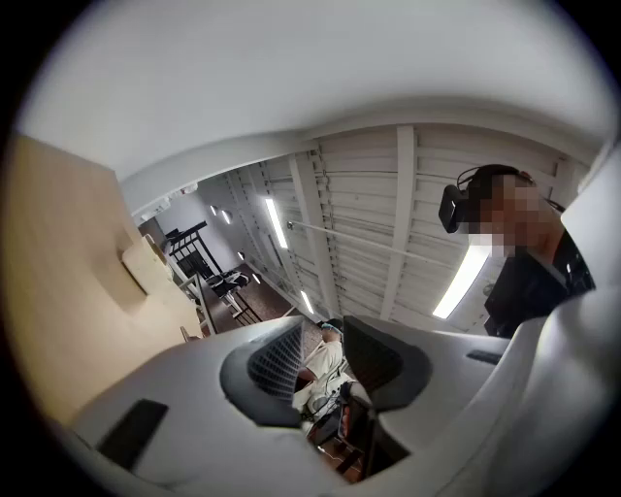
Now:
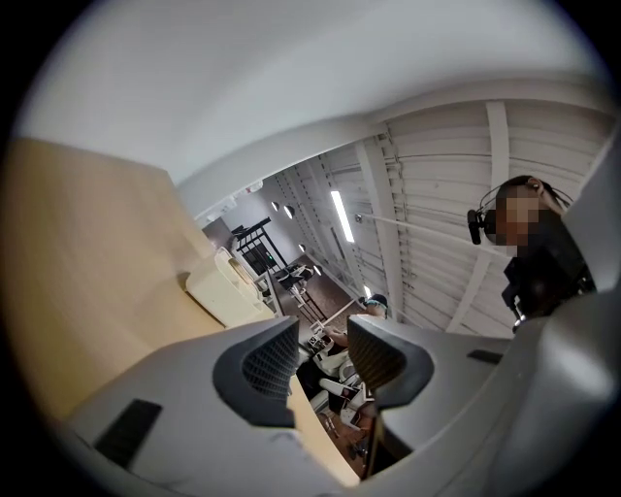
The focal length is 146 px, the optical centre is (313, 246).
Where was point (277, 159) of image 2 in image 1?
[210, 165]
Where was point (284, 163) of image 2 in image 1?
[217, 169]
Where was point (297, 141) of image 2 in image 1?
[231, 150]
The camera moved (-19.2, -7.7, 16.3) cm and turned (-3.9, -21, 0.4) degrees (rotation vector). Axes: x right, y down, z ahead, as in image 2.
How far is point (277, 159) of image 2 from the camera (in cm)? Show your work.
In image 1: (210, 165)
Lens distortion: too large to triangulate
Depth: about 109.0 cm
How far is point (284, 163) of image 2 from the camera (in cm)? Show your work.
In image 1: (217, 169)
Lens distortion: too large to triangulate
Depth: about 113.1 cm
